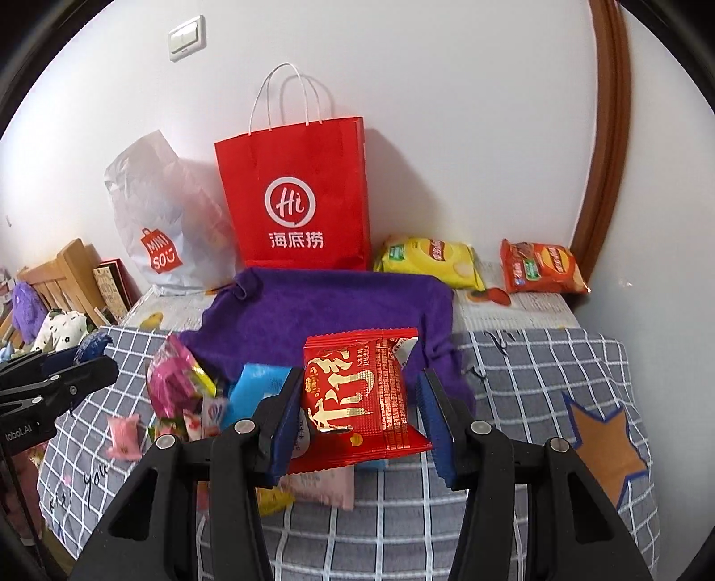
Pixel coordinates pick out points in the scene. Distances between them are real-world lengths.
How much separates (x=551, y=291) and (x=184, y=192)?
0.689 m

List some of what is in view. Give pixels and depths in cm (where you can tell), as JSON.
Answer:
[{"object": "red snack packet", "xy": [358, 398], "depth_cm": 9.8}, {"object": "orange chip bag", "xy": [541, 268], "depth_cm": 43.3}, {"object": "wooden headboard", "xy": [67, 273]}, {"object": "grey checked cover", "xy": [536, 385], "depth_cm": 28.8}, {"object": "yellow chip bag", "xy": [429, 259], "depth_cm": 45.3}]

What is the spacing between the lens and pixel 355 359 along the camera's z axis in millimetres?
110

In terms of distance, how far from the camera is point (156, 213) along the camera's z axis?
346mm

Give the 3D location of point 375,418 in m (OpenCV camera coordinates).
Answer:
(0.005, 0.041, 0.094)

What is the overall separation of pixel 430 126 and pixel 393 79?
0.102 m

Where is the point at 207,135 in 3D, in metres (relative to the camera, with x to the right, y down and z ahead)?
(-0.299, -0.325, 0.394)

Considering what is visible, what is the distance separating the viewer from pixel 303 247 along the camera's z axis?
43.5cm

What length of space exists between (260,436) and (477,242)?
53.8 cm

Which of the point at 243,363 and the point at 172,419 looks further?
the point at 243,363

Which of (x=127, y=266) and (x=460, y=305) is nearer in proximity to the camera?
(x=460, y=305)

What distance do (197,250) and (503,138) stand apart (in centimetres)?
57.4

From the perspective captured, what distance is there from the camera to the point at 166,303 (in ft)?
1.503

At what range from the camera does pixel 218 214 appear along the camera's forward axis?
44.7cm

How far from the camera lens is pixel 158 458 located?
0.173ft

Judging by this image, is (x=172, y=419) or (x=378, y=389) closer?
(x=378, y=389)

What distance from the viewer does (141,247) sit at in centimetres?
41.0

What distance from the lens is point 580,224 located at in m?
0.434
